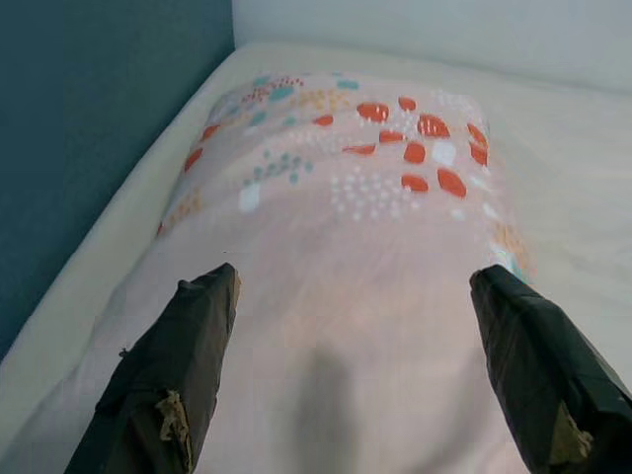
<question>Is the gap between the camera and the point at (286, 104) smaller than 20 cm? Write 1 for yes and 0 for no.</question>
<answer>0</answer>
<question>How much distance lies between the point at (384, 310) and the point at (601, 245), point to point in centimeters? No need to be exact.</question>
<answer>42</answer>
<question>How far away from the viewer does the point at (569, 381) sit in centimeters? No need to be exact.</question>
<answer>7</answer>
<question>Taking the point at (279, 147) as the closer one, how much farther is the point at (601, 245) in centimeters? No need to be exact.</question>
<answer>15</answer>
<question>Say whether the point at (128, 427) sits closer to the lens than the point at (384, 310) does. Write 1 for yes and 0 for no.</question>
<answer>1</answer>
